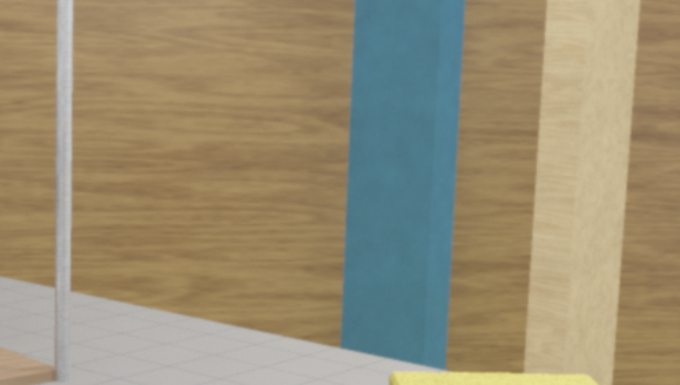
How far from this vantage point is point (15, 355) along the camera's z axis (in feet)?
2.576

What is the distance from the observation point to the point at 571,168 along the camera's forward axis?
1.848m

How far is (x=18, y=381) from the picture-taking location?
29.13 inches

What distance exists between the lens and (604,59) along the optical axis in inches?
73.84

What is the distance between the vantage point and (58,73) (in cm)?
73.6

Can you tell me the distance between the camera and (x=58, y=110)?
73.8 cm

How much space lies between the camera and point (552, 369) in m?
1.887
